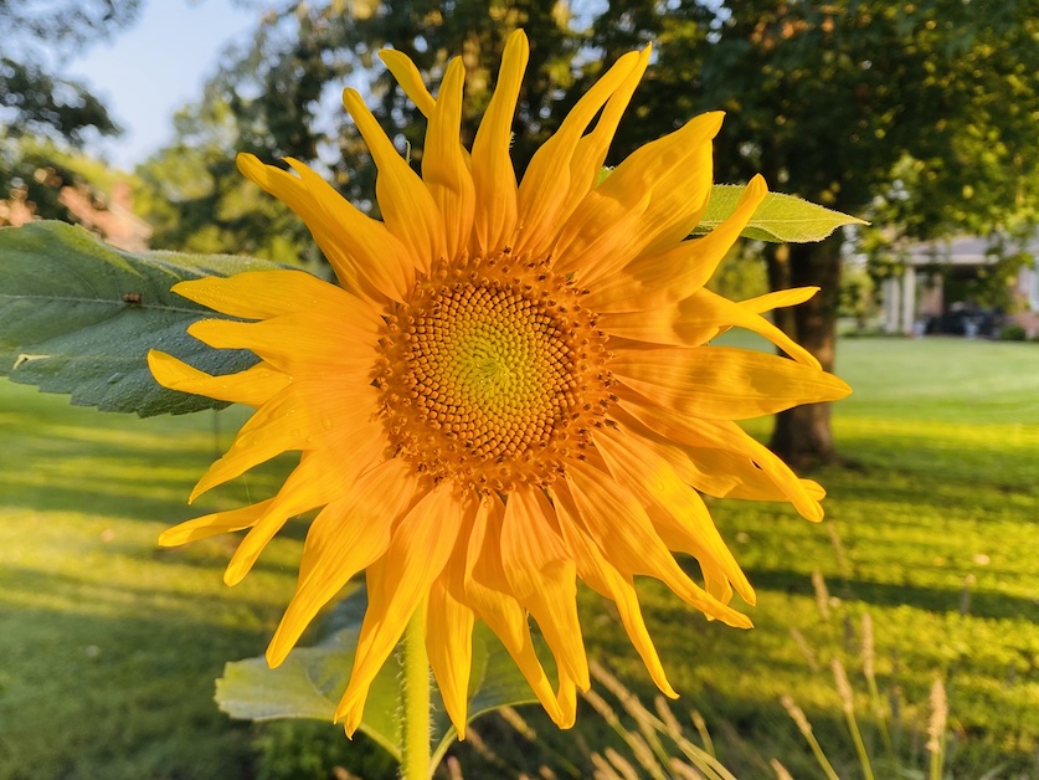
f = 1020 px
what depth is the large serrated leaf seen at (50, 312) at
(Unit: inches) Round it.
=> 12 in.
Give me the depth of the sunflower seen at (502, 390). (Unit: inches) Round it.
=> 11 in.
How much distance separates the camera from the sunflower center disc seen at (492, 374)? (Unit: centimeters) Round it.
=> 28 cm.
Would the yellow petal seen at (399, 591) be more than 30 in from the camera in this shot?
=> No.
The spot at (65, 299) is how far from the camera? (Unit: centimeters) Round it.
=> 30 cm.
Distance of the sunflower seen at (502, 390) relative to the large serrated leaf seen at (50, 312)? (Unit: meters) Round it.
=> 0.13 m.
